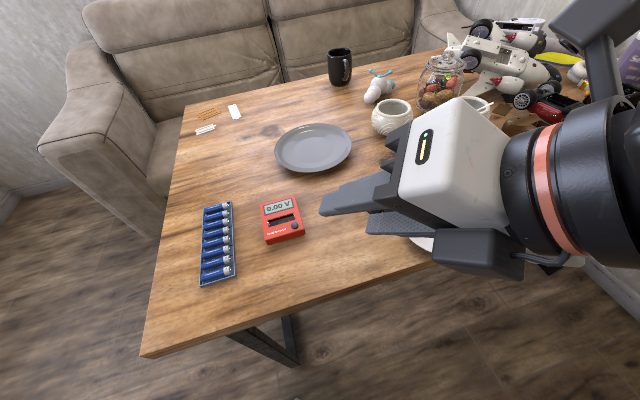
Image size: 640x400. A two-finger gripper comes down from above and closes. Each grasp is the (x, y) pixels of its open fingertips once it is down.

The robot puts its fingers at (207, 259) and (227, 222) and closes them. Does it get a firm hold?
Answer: No

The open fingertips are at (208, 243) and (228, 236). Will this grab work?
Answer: No

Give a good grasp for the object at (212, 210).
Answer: [[196, 245], [239, 232]]

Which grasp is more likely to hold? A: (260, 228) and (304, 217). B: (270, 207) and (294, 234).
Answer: A

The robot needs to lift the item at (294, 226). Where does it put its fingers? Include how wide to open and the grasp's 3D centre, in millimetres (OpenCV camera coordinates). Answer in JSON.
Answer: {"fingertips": [[260, 227], [303, 214]], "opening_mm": 90, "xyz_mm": [-76, 42, 478]}

